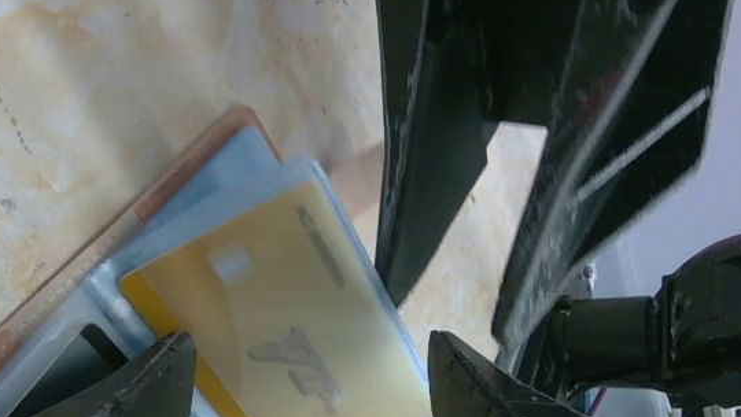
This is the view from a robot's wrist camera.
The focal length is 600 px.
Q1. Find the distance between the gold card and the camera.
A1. approximately 15.3 centimeters

